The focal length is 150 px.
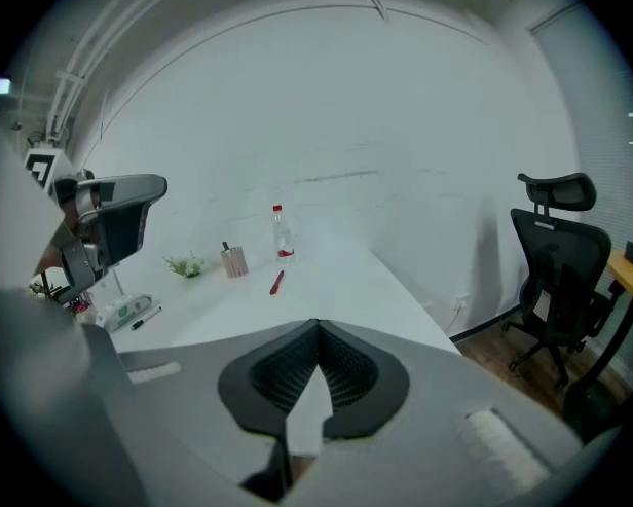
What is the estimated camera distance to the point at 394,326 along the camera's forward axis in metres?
0.234

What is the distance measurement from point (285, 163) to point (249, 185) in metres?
0.175

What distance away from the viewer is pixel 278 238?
1.924 feet

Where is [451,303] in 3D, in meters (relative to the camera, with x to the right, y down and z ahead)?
(0.712, 0.275, 0.647)

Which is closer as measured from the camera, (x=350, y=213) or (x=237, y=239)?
(x=350, y=213)

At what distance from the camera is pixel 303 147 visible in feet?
1.703

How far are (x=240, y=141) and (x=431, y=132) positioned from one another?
0.792 metres

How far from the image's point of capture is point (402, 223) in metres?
0.570

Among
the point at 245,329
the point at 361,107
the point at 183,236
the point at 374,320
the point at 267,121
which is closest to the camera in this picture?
the point at 374,320

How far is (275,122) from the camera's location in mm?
493

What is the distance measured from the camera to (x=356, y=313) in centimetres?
28.6

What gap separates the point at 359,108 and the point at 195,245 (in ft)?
3.163

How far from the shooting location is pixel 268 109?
1.557ft

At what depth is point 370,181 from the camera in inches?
21.12

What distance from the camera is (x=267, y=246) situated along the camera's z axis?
647 millimetres

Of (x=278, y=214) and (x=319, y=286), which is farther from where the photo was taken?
(x=278, y=214)

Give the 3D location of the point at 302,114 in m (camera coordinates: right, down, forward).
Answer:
(-0.057, -0.538, 0.476)

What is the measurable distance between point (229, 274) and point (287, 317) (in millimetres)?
350

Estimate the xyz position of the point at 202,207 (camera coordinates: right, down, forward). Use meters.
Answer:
(-0.534, -0.213, 0.619)

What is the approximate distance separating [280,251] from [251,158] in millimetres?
399

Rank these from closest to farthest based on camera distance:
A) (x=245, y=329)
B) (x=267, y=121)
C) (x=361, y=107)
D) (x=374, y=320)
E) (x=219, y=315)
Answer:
(x=374, y=320) < (x=245, y=329) < (x=219, y=315) < (x=361, y=107) < (x=267, y=121)

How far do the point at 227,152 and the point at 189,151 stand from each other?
9.34 inches

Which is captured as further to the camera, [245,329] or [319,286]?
[319,286]
